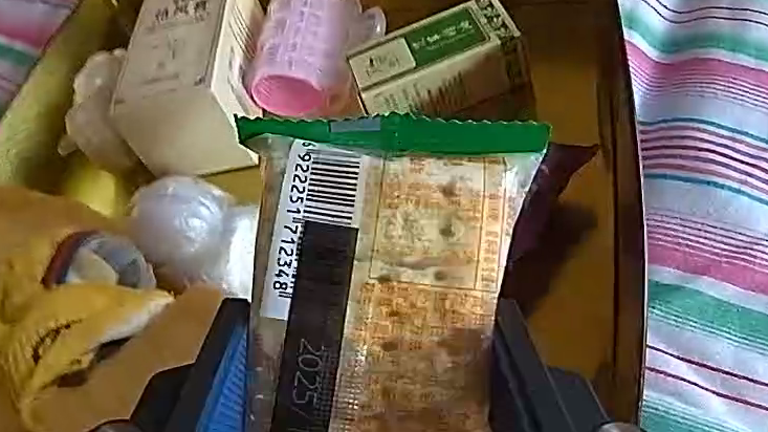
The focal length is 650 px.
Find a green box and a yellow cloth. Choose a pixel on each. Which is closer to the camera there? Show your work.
Green box: pixel (444, 57), depth ~ 25.7 cm
Yellow cloth: pixel (46, 335), depth ~ 17.9 cm
Compare the depths: 17.9 < 25.7
Closer to the camera: yellow cloth
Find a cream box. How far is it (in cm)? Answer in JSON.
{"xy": [182, 62], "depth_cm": 26.7}
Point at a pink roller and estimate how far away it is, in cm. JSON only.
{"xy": [303, 41], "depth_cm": 28.6}
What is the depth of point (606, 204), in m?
0.233
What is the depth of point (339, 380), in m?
0.105
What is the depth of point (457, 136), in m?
0.123
